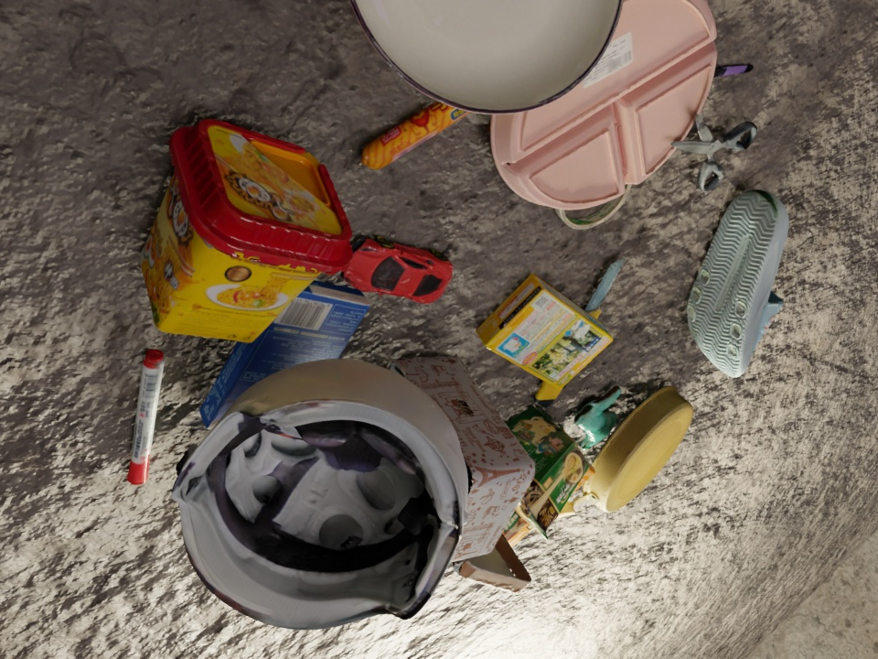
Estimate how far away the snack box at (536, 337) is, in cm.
89.9
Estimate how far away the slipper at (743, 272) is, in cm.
101.0
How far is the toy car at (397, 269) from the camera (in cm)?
73.5
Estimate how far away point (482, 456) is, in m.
0.800
